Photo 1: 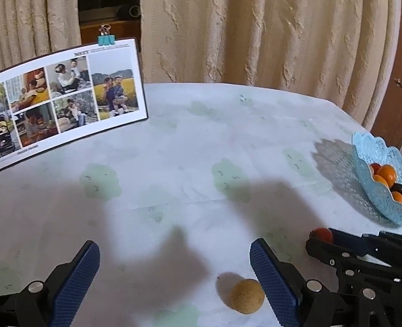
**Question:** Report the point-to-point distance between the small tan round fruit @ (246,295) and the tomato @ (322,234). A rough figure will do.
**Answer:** 10 centimetres

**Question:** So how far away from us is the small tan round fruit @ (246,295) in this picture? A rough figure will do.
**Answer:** 13 centimetres

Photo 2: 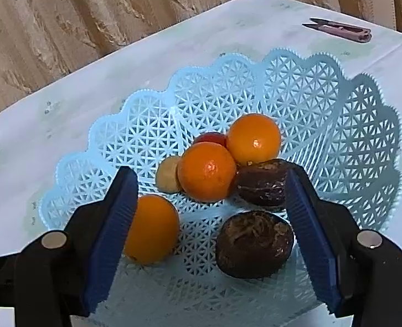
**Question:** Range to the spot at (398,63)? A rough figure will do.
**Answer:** 26 centimetres

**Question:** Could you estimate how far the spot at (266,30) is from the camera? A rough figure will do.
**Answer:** 40 centimetres

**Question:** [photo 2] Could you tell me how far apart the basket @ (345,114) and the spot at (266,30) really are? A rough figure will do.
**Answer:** 24 centimetres

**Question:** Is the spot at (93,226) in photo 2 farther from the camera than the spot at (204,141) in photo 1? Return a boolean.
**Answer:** False

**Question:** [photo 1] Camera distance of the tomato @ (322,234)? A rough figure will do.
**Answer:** 18 centimetres

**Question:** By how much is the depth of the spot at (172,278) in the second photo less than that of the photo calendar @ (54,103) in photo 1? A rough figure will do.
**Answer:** 6 centimetres

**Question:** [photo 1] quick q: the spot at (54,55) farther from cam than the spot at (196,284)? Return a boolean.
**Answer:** True

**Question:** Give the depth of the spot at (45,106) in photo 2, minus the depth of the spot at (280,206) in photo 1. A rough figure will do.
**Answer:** 23 centimetres

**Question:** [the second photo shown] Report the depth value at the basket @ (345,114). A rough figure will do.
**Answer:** 20 centimetres

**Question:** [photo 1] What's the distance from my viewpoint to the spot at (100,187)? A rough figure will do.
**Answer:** 22 centimetres

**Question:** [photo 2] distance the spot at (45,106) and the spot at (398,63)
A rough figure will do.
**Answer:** 46 centimetres

